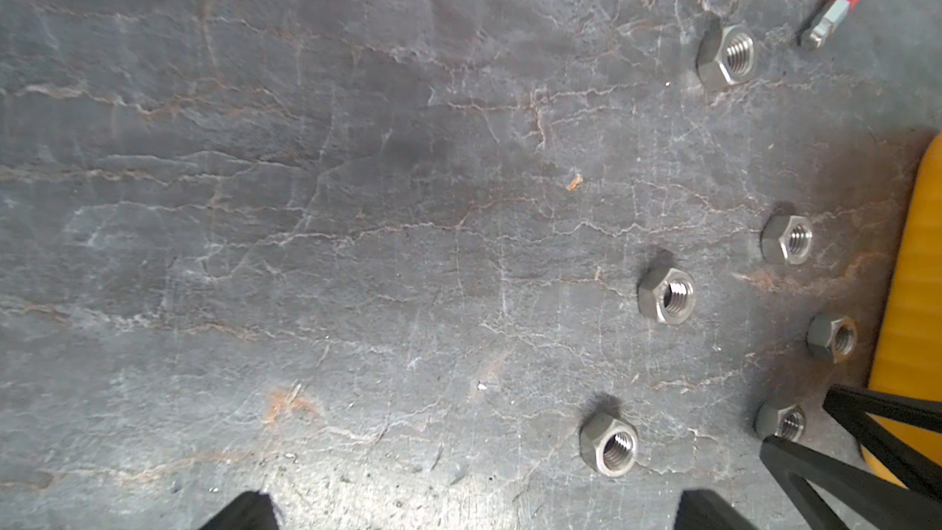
[INFO] sideways move to the nut located at (781, 420): 0.170 m right
